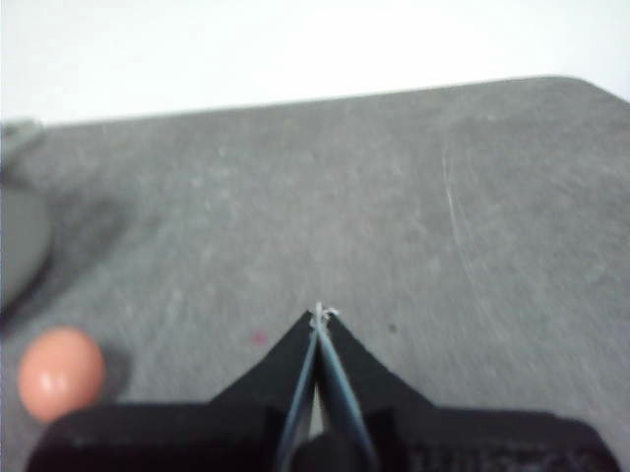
Quick one: fingertip distance to the brown egg? A rough figure will do. The brown egg is 19 cm away.
